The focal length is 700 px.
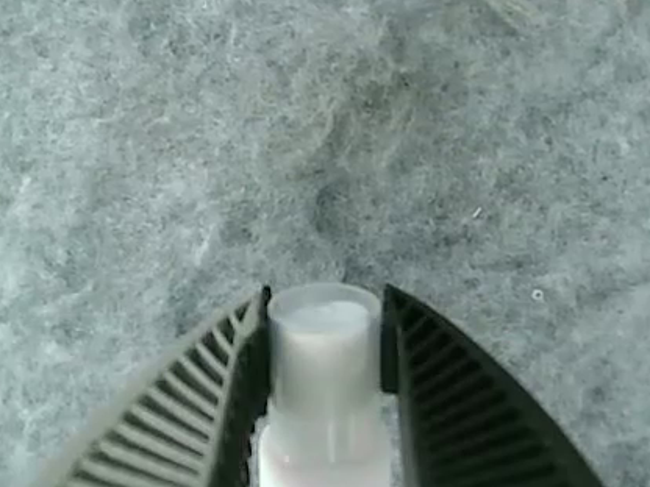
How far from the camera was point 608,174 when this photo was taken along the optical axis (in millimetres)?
163

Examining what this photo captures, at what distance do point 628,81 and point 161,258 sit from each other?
0.390ft

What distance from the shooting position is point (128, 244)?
17.4 centimetres

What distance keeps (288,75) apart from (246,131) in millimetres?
17

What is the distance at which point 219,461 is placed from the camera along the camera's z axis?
3.67 inches

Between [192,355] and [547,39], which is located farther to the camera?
[547,39]

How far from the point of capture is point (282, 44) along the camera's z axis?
171 mm

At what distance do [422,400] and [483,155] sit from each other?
79 mm

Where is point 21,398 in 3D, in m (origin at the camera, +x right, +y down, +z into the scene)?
(-0.074, 0.038, 0.178)

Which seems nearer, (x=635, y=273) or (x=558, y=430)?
(x=558, y=430)

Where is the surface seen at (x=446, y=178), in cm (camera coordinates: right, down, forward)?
(2.9, -1.6, 16.7)

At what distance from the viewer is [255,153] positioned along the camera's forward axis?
0.171m

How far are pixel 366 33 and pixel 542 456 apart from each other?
112mm

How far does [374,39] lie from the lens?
0.169 m

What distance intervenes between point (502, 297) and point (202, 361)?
0.080 metres

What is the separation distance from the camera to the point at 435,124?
0.167 meters

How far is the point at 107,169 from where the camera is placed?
17.5 centimetres

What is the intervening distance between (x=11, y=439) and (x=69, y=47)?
9.7 cm

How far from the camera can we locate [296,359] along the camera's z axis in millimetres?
125

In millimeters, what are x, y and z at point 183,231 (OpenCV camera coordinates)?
(-34, -3, 173)
